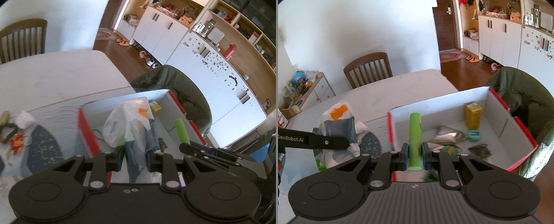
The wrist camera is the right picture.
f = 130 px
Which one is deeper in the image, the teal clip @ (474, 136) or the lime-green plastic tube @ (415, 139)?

teal clip

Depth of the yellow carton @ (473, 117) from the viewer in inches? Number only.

12.3

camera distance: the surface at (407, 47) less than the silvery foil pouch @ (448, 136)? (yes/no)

No.

